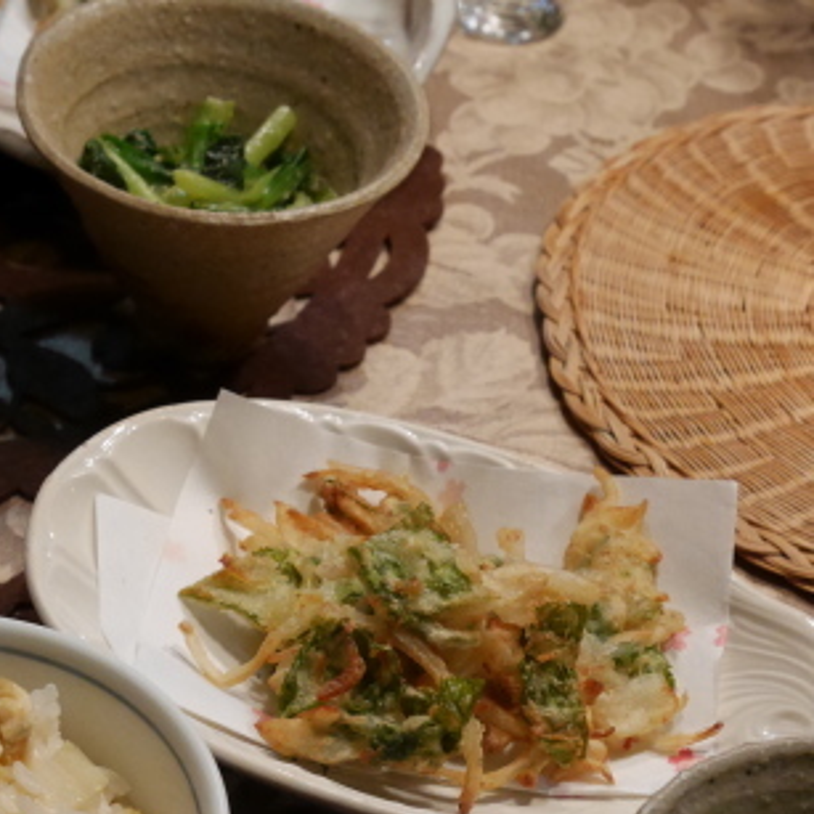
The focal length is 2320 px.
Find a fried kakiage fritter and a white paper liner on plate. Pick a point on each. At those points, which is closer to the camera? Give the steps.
Fried kakiage fritter: pixel (449, 635), depth: about 59.0 cm
White paper liner on plate: pixel (494, 502), depth: about 65.6 cm
Depths: 59.0 < 65.6
Closer: fried kakiage fritter
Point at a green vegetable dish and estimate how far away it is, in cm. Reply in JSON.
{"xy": [213, 165], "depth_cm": 70.7}
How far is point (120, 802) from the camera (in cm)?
53.5
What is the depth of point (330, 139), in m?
0.710
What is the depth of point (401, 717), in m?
0.584
